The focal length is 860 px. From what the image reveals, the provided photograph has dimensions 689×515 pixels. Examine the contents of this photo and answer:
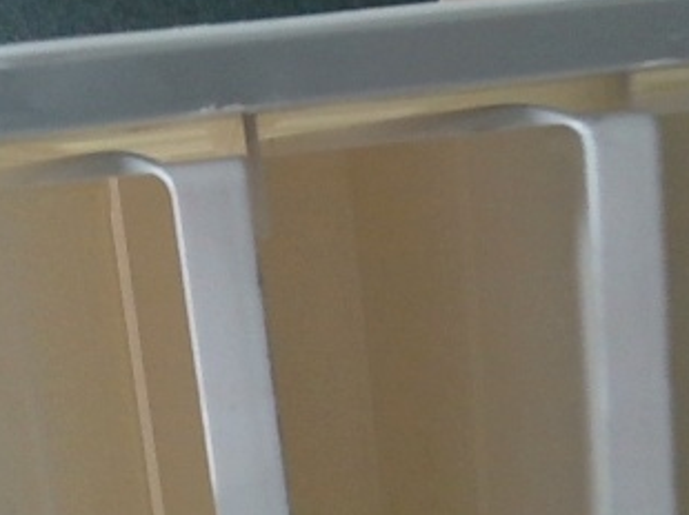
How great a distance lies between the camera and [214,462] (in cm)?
13.6

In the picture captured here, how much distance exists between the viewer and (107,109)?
0.12 m

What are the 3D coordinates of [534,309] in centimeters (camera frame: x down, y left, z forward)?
(1.1, -3.9, 18.0)

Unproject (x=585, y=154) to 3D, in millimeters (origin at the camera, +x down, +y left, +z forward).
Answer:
(-16, -38, 139)

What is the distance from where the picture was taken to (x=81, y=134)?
0.12m

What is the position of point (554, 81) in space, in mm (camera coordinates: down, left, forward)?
(-27, -32, 132)

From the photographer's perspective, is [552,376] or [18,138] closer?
[18,138]

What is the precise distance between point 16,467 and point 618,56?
0.473 feet

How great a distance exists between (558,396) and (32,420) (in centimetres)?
11.6

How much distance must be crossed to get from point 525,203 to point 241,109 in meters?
0.07

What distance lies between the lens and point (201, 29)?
0.402 feet

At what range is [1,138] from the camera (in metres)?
0.12

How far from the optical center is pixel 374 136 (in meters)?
0.14

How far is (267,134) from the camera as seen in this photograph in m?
0.13

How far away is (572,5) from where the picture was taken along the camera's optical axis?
0.424 feet

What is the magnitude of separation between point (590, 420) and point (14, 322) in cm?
12.2

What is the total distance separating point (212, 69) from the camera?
12.2 cm

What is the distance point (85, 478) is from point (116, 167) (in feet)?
0.40

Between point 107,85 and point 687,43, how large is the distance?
0.284 ft

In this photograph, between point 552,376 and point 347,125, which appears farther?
point 552,376
